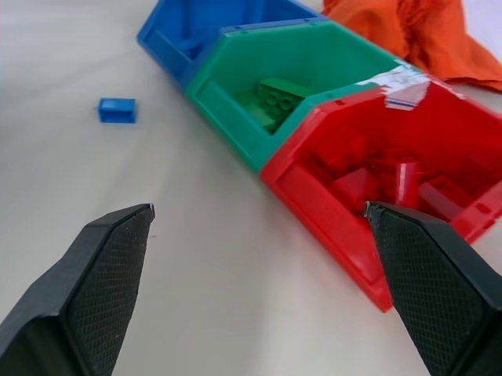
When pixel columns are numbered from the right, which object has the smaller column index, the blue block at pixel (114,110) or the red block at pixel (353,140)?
the red block

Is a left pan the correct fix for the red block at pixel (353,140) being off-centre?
no

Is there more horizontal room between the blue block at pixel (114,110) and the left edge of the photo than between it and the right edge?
no

